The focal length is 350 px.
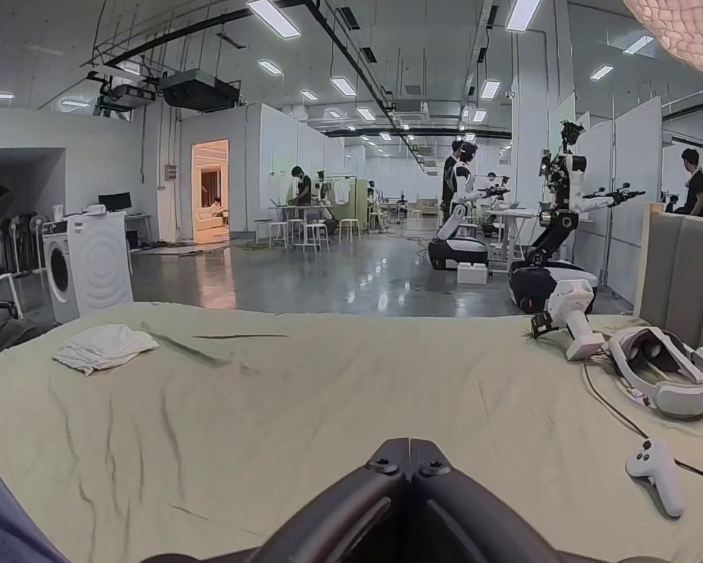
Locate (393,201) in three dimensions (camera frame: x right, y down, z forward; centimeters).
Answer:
(81.5, -162.0, 683.2)

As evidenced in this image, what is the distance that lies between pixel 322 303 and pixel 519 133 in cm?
452.9

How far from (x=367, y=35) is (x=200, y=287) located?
5883 millimetres

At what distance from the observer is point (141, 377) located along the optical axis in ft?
2.13

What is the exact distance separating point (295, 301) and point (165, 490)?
8.553 ft

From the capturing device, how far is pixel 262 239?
21.694 ft

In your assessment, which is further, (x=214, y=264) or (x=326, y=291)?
(x=214, y=264)

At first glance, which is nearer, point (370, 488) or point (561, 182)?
point (370, 488)

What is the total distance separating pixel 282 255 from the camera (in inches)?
203.44

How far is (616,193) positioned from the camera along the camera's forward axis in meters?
1.92

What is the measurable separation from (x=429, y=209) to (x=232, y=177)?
4118 mm

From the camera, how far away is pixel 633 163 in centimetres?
210.3

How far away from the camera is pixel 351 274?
152.37 inches

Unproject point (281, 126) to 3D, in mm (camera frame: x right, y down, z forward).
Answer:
(-1591, -3270, 6917)

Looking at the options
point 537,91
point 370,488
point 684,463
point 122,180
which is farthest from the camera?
point 122,180

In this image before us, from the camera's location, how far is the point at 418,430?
485mm

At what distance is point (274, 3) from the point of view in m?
3.37

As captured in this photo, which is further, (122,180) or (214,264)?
(122,180)

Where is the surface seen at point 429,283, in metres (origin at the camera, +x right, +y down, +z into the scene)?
(0.772, 0.014, 3.387)

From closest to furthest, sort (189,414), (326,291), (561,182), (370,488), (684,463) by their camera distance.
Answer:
(370,488), (684,463), (189,414), (561,182), (326,291)

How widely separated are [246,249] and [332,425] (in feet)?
18.44

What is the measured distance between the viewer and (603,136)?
267.8 cm

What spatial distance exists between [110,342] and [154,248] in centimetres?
662.0
